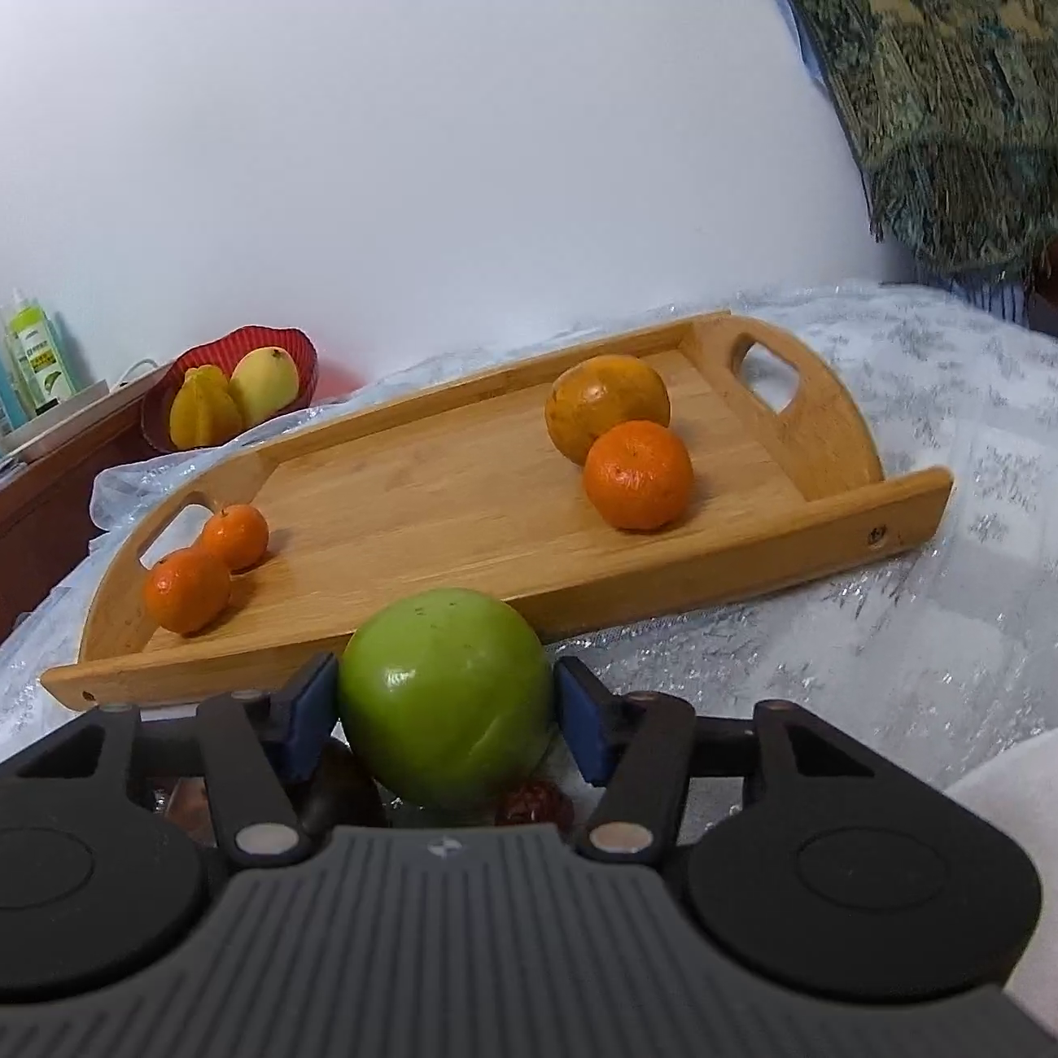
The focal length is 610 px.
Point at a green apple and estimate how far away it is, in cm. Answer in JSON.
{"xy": [447, 697], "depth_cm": 11.8}
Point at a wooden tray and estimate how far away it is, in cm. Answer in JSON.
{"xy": [455, 497], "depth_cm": 29.1}
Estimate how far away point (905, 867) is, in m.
0.042
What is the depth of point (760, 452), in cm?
22.9
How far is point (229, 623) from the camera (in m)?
0.262
